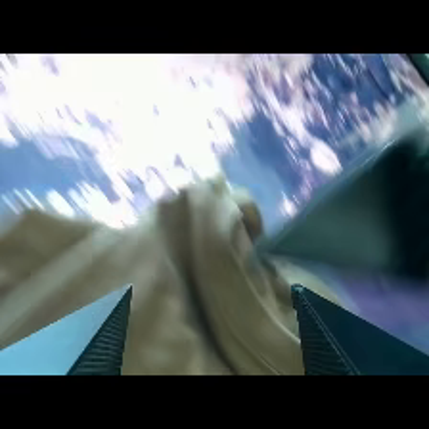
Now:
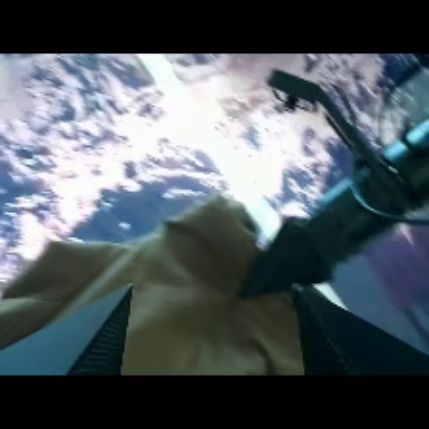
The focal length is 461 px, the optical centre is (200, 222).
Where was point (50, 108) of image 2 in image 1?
out of view
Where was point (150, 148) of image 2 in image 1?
[68, 129]
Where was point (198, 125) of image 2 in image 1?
[136, 109]
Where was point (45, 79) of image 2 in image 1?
out of view
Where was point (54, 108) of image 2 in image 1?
out of view
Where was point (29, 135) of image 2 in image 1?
out of view
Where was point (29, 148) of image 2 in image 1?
out of view
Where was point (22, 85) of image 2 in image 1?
out of view
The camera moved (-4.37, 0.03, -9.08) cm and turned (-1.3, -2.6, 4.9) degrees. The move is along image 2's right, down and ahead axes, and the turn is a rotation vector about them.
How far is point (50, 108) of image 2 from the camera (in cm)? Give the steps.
Same point in image 1: out of view, so can't triangulate
Estimated depth ≈ 43.5 cm
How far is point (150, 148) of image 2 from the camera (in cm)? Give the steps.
Same point in image 1: (68, 129)
Lens distortion: small
With the camera's turn undone = (68, 129) rotated by (1.3, 2.6, -4.9) degrees = (82, 130)
Shift in x = 82 - 150 = -68 px
Pixels from centre = 82 - 200 = -118 px
Depth = (focal length × move right - pixels from centre × move ahead) / shift = (461 × (-4.37) - (-118) × (-9.08)) / (-68) = (-2014.57 - 1071.44) / (-68) = -3086.01 / (-68) = 45.4 cm
